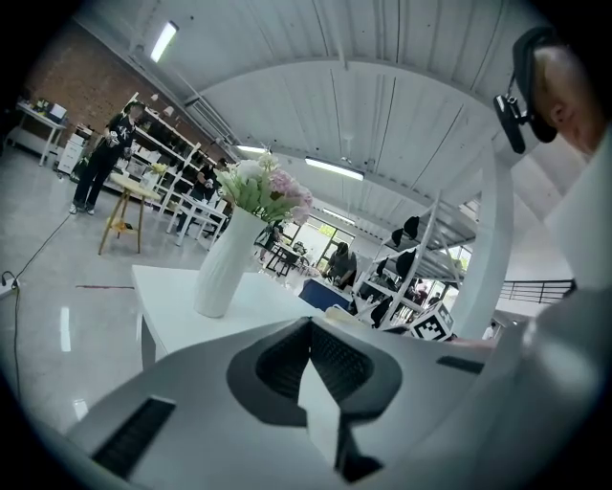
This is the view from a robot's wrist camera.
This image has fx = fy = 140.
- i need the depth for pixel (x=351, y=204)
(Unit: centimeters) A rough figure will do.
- 418 cm
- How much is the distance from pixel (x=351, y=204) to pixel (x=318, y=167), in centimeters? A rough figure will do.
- 156 cm
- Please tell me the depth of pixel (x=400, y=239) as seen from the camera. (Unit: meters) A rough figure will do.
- 1.57 m
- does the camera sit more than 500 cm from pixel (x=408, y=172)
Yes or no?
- no
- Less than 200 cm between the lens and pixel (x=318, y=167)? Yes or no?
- no
